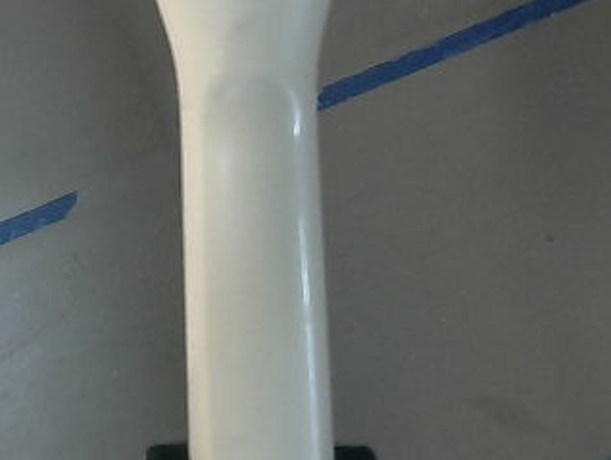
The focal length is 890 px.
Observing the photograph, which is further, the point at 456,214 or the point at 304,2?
the point at 456,214

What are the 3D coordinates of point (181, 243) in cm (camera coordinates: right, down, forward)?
(-5.2, 0.6, 37.0)

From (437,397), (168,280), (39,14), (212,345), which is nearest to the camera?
(212,345)

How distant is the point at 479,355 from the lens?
1.325 feet

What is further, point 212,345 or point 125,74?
point 125,74

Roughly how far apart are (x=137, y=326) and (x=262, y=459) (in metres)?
0.239

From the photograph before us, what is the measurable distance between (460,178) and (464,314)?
0.195 ft

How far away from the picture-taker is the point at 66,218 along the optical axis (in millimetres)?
359

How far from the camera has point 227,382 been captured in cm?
14.4

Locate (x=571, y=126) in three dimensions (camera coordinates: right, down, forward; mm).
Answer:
(113, -45, 395)

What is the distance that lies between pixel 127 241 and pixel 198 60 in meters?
0.227

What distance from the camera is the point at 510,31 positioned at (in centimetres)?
38.4

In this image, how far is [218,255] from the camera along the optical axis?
0.146 meters

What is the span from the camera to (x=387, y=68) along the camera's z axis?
37.6 cm

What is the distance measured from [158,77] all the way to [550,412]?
22.7 centimetres

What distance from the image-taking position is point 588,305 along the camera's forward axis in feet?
1.345

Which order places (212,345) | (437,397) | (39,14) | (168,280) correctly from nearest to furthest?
(212,345), (39,14), (168,280), (437,397)

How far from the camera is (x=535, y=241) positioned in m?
0.401

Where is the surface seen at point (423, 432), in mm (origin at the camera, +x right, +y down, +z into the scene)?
(51, 88, 404)

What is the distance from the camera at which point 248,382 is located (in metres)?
0.143

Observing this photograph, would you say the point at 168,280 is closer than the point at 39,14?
No

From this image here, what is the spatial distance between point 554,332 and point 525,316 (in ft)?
0.050

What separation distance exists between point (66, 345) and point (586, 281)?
0.745 feet
